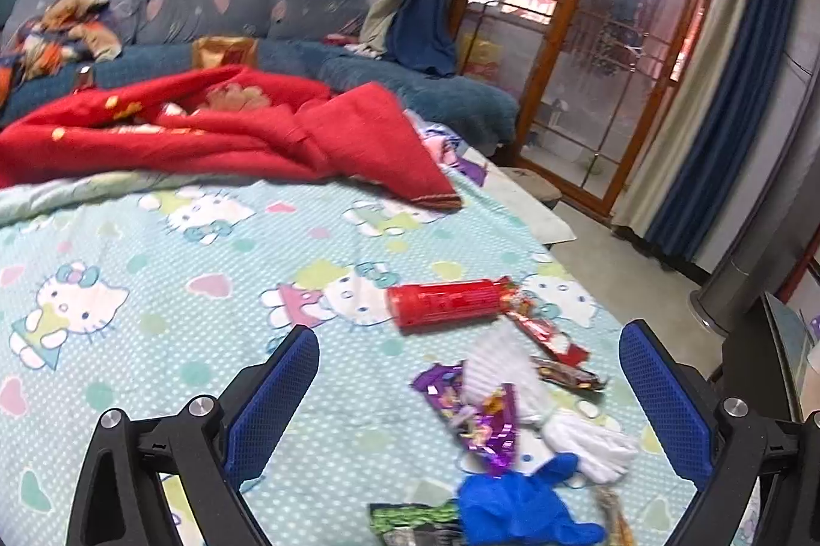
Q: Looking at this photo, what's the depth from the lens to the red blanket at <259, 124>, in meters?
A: Around 0.374 m.
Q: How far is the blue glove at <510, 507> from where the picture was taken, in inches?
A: Around 5.7 in.
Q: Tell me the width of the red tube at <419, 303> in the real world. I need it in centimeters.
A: Around 2.9 cm.
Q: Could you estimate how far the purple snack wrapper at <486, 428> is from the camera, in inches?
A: Around 7.4 in.
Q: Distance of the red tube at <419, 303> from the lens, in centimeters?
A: Around 27.2 cm.
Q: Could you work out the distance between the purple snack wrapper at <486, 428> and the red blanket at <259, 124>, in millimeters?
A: Around 392 mm.
